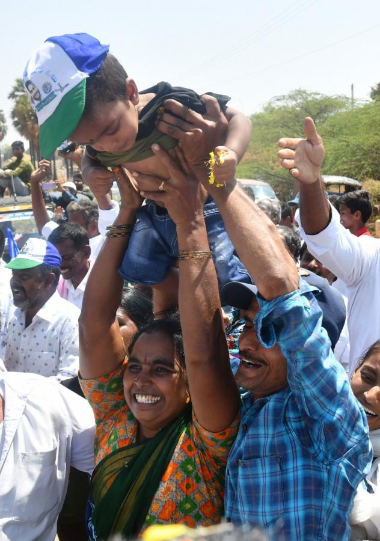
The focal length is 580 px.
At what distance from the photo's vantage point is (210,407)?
190 cm

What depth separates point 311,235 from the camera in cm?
312

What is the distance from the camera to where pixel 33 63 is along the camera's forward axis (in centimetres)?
196

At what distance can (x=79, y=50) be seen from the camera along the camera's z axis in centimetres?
192

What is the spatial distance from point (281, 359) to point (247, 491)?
1.39ft

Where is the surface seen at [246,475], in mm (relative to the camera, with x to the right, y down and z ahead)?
(175, 629, 1795)

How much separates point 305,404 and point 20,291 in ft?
9.21

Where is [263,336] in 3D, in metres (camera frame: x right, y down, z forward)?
(0.22, 0.20, 1.75)

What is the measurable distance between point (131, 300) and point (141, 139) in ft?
4.18

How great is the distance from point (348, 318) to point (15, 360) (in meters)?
2.16

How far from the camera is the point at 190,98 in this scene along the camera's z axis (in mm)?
2100

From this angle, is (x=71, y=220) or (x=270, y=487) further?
(x=71, y=220)

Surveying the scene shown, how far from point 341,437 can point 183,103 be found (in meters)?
1.24

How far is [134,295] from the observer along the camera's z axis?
328 centimetres

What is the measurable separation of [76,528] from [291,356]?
1.85m

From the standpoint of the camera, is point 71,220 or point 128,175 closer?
point 128,175

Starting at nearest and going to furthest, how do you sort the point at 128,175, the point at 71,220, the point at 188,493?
the point at 188,493 → the point at 128,175 → the point at 71,220

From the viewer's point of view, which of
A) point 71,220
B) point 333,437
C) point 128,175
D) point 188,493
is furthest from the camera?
point 71,220

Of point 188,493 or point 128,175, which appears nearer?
point 188,493

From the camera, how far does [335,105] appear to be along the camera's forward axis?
1315 inches

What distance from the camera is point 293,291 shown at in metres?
1.69

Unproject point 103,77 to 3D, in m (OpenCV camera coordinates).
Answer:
(-0.29, -0.66, 1.98)

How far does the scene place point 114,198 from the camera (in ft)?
36.7
